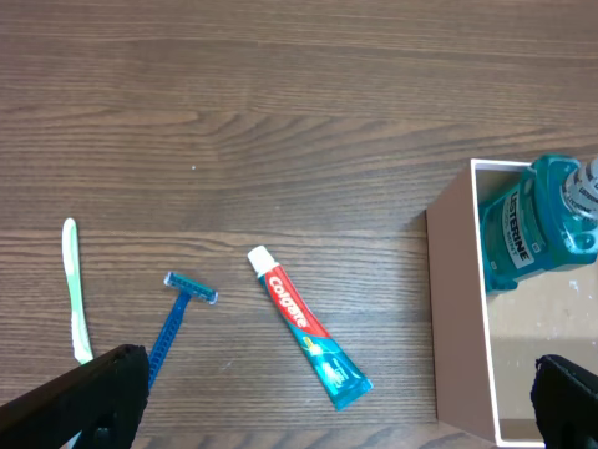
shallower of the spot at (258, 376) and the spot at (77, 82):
The spot at (258, 376)
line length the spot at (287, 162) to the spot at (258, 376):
18.9 cm
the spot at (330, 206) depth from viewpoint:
37.2 cm
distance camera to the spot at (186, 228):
36.2 cm
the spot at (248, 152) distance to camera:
38.7 cm
